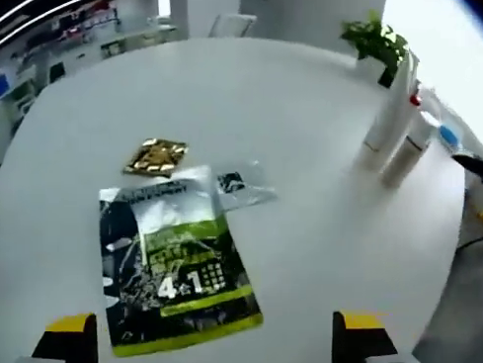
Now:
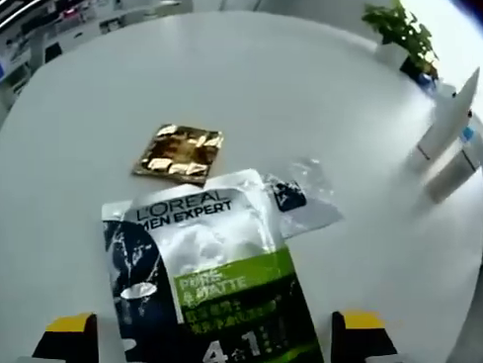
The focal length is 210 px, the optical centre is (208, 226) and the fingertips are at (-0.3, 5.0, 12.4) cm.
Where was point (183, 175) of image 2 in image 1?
[157, 171]
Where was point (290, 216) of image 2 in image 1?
[230, 195]
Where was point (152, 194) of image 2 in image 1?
[134, 184]
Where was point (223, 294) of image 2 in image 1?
[176, 245]
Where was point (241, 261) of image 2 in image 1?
[191, 224]
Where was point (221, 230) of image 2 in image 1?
[178, 204]
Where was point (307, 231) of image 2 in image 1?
[243, 207]
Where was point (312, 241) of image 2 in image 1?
[247, 213]
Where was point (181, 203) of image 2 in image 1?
[153, 188]
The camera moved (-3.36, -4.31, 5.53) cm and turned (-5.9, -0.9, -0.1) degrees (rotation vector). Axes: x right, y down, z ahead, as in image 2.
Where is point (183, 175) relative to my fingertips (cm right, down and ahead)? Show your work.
Same point in image 1: (157, 171)
Lens distortion: small
Without the rotation = (157, 171) rotated by (5.9, 0.9, 0.1) degrees = (159, 147)
Parallax in y = 147 - 175 = -28 px
Pixels from centre = 147 - 226 = -79 px
Depth = (focal length × move down - pixels from centre × move ahead) / parallax = (210 × (-4.31) - (-79) × 5.53) / (-28) = (-905.1 - (-436.87)) / (-28) = -468.23 / (-28) = 16.7 cm
Right of the camera = (x - centre x) × depth / focal length = (183 - 208) × 16.7 / 210 = -2.0 cm
Down from the camera = (y - centre y) × depth / focal length = (175 - 226) × 16.7 / 210 = -4.1 cm
Offset = (right, down, depth) - fingertips = (-2.0, -4.1, 16.7) - (-0.3, 5.0, 12.4) = (-1.7, -9.1, 4.3) cm
Between the fingers? no
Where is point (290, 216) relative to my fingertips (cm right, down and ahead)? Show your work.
Same point in image 1: (230, 195)
Lens distortion: small
Without the rotation = (230, 195) rotated by (5.9, 0.9, 0.1) degrees = (234, 172)
Parallax in x = 234 - 290 = -56 px
Pixels from centre = 234 - 208 = 26 px
Depth = (focal length × move right - pixels from centre × move ahead) / parallax = (210 × (-3.36) - 26 × 5.53) / (-56) = (-705.6 - 143.78) / (-56) = -849.38 / (-56) = 15.2 cm
Right of the camera ≈ 6.3 cm
Down from the camera ≈ -0.8 cm
Offset = (right, down, depth) - fingertips = (6.3, -0.8, 15.2) - (-0.3, 5.0, 12.4) = (6.6, -5.8, 2.8) cm
Between the fingers? no
